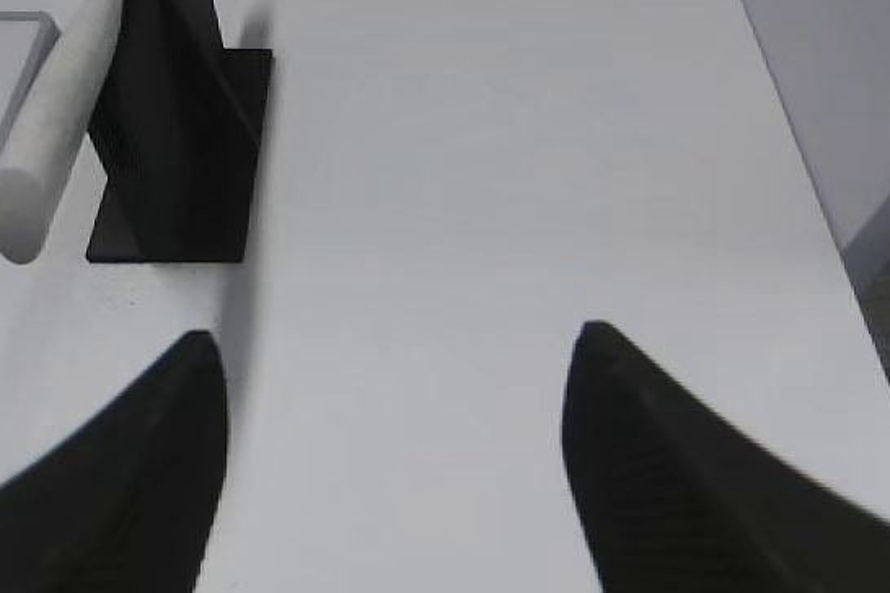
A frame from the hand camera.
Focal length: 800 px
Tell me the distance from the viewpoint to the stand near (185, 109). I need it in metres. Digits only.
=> 0.393
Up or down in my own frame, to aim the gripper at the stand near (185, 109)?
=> down
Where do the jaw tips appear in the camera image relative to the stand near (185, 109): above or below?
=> below
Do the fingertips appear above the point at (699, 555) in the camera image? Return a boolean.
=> true
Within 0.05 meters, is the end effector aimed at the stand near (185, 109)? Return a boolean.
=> false
